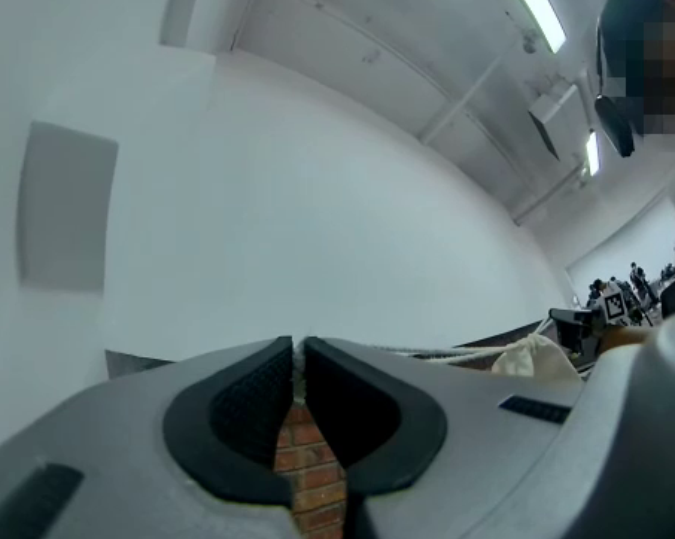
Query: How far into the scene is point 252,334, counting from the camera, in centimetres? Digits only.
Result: 40
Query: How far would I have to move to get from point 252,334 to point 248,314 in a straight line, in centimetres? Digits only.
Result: 4
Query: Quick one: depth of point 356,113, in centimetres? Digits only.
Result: 124
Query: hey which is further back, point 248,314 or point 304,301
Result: point 304,301
